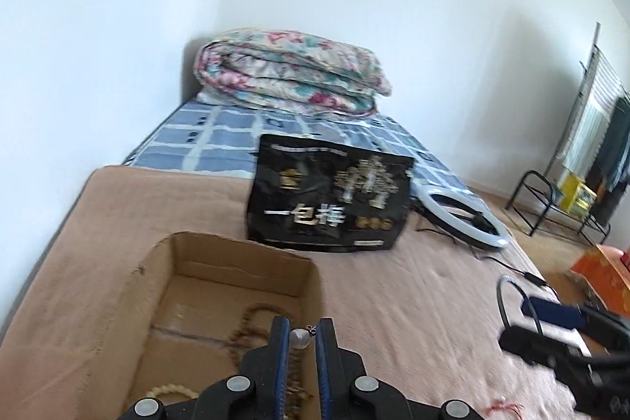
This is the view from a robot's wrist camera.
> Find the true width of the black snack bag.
6.0 inches
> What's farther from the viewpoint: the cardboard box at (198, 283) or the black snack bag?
the black snack bag
